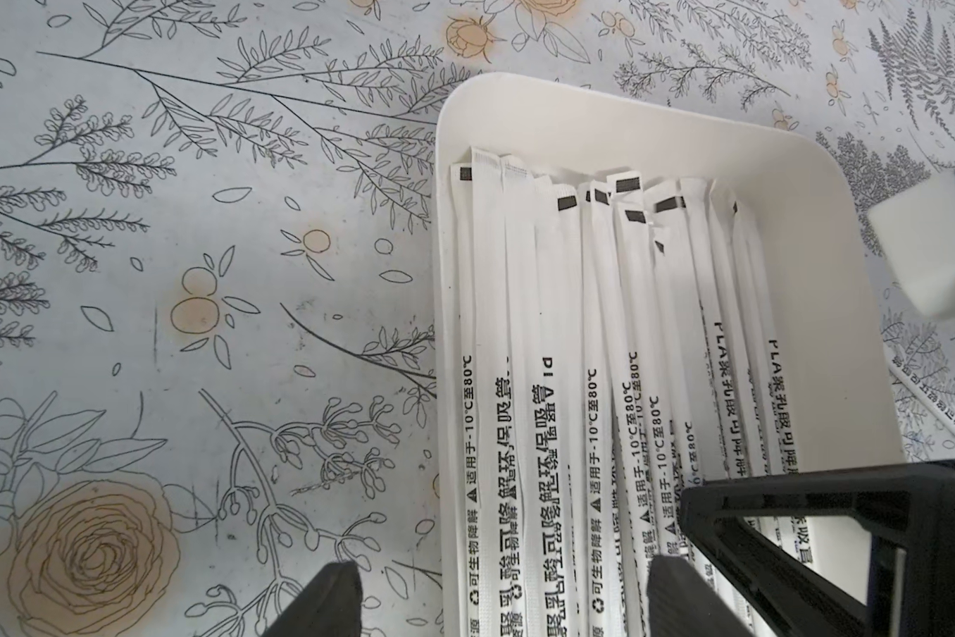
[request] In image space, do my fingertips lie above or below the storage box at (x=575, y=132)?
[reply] In the photo, the fingertips are below the storage box at (x=575, y=132).
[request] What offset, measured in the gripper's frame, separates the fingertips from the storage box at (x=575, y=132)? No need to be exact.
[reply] The storage box is 30 millimetres to the right, 63 millimetres up and 124 millimetres forward.
